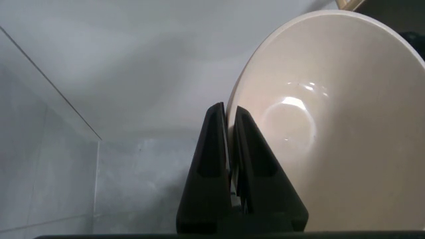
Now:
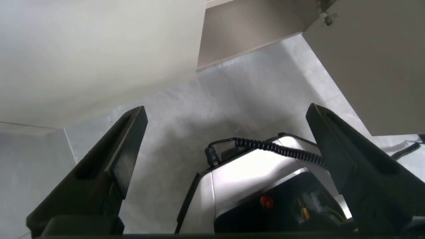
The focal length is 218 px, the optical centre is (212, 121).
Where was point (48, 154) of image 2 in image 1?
[85, 159]
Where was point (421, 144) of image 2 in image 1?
out of view
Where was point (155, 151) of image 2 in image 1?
[167, 188]
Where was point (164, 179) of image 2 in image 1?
[166, 216]
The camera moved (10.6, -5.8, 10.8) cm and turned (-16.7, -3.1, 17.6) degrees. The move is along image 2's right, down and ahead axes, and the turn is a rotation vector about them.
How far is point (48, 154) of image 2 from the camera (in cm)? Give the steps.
Same point in image 1: (85, 159)
Lens distortion: small
With the camera's turn undone = (85, 159) rotated by (16.7, 3.1, -17.6) degrees = (111, 129)
Shift in x = 111 - 48 = 63 px
Pixels from centre = 111 - 212 = -101 px
Depth = (focal length × move right - pixels from centre × move ahead) / shift = (218 × 10.6 - (-101) × 10.8) / 63 = (2310.8 - (-1090.8)) / 63 = 3401.6 / 63 = 54.0 cm
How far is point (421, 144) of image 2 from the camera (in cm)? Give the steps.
Same point in image 1: out of view, so can't triangulate
Estimated depth ≈ 81.0 cm
